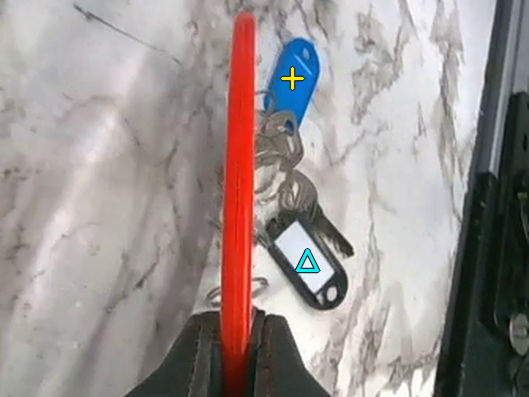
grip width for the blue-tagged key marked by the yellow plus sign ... 0.8 in
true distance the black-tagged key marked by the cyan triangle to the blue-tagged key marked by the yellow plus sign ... 3.1 in
